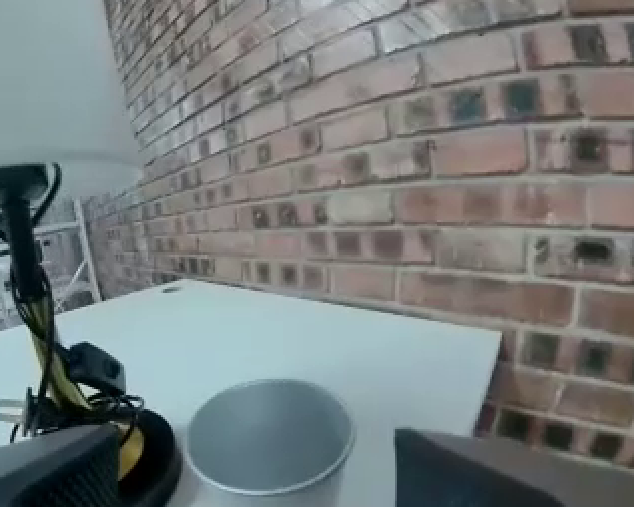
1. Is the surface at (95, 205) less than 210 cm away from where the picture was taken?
yes
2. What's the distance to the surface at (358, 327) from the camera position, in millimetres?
Roughly 432 mm from the viewpoint.
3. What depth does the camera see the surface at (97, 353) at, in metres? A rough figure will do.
0.16 m.
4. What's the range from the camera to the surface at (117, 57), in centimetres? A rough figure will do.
It's roughly 92 cm from the lens.
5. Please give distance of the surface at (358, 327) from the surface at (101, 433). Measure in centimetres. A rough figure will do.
39 cm or so.
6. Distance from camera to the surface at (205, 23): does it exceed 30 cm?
yes
